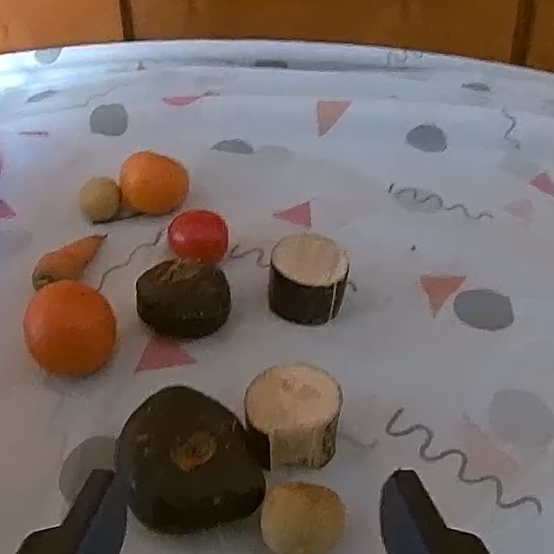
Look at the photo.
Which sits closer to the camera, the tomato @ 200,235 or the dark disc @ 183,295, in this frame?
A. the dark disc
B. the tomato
A
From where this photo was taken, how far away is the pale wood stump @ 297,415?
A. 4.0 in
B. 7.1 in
B
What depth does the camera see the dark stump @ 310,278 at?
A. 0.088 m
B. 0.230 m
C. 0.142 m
B
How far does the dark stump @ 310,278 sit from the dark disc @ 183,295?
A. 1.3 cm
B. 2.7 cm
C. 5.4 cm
C
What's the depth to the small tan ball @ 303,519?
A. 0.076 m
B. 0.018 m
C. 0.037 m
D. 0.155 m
D
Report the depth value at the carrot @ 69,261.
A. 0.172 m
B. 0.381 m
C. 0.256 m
C
